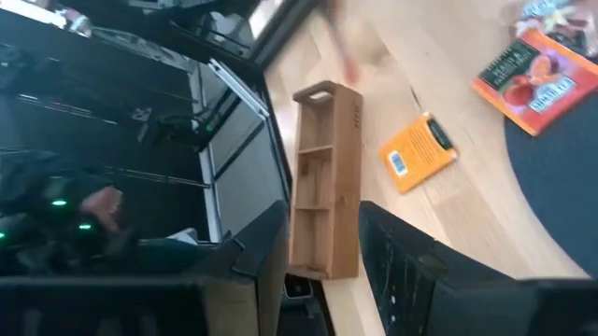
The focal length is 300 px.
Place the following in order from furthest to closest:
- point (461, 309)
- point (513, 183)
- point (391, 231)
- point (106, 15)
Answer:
1. point (106, 15)
2. point (513, 183)
3. point (391, 231)
4. point (461, 309)

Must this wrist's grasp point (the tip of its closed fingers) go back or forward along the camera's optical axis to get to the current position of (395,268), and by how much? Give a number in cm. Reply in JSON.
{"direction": "back", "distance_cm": 3.2}

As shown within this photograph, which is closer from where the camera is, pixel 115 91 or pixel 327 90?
pixel 327 90

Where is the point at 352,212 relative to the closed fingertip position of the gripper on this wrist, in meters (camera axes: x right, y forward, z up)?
(0.057, 0.268, -0.036)

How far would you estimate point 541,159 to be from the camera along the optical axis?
0.838 feet

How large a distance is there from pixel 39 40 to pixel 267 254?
3.384 meters

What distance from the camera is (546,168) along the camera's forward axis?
252mm

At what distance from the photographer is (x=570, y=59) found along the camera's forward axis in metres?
0.250

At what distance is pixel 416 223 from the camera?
33.1 cm

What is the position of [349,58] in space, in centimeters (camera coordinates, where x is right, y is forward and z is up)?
(7.7, 44.9, 16.3)

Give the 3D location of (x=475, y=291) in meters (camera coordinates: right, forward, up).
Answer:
(0.030, 0.051, -0.021)

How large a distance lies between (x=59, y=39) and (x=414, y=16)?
3265mm

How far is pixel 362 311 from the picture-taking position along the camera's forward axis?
36.2 centimetres

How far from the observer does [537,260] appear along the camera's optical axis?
247 millimetres

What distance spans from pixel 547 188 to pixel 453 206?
0.254ft

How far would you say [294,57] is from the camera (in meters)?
0.556

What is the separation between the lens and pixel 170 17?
49.4 cm

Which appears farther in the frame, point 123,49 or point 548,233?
point 123,49

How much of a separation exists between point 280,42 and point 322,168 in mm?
289

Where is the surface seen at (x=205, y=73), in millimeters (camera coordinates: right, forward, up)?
(-945, 3083, 966)

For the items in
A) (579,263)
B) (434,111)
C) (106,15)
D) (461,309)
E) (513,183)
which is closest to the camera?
(461,309)

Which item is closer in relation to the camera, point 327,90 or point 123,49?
point 327,90

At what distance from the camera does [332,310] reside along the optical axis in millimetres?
397

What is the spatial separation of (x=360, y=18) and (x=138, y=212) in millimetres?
2122

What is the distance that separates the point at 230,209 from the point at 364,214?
86.87 inches

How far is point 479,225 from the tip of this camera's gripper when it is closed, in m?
0.239

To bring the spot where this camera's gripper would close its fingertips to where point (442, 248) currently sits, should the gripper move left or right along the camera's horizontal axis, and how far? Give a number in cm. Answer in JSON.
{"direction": "right", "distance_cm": 2.4}
